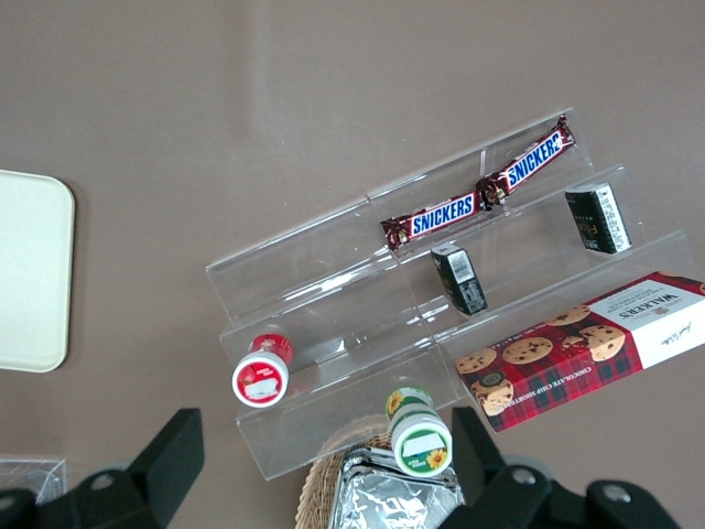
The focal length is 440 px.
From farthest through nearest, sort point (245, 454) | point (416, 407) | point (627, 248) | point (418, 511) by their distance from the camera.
point (245, 454)
point (418, 511)
point (627, 248)
point (416, 407)

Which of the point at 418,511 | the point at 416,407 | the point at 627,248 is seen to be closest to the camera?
the point at 416,407

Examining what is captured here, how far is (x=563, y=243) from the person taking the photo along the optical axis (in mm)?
591

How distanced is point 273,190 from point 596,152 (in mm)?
425

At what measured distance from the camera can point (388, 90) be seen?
55.3 cm

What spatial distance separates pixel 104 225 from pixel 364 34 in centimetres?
40.3

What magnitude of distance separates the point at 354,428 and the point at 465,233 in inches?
10.95

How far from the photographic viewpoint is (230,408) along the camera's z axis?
0.594 m

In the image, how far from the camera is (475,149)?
56.8 centimetres

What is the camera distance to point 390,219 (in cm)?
53.2

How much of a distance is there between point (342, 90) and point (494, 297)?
1.097 ft

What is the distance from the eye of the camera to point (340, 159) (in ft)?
1.837

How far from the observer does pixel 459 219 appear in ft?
1.704

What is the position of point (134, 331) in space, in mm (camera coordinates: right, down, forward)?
(-293, 91, 574)

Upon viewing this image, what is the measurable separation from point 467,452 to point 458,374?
322 mm

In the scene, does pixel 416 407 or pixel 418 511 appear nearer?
pixel 416 407

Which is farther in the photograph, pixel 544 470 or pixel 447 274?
pixel 544 470

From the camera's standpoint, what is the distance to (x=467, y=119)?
564 mm

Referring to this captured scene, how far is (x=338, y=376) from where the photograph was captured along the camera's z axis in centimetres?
51.0

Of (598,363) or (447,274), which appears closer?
(598,363)

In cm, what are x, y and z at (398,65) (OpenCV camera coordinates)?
(4.9, -24.5, 54.9)

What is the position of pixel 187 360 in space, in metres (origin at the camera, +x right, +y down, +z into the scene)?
(-0.228, 0.132, 0.582)

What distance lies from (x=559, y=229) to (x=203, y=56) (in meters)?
0.506
